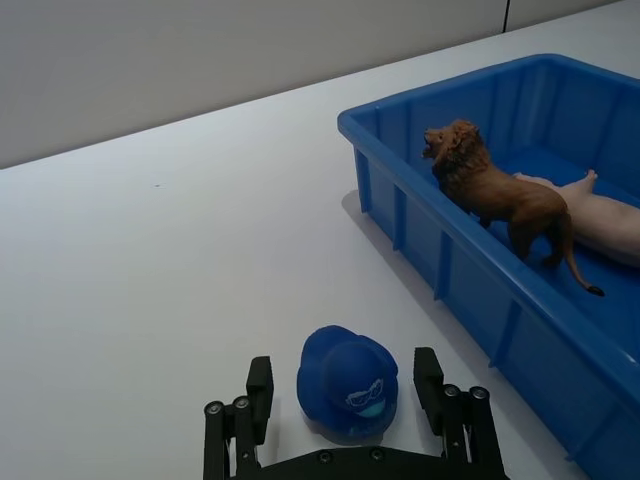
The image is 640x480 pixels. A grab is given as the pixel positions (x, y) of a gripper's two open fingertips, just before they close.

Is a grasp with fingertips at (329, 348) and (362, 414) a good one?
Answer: No

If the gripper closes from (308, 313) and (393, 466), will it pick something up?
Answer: Yes

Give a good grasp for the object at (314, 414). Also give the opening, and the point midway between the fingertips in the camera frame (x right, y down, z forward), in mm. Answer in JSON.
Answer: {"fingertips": [[313, 474], [379, 314]], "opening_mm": 77, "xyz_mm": [13, 66, 173]}

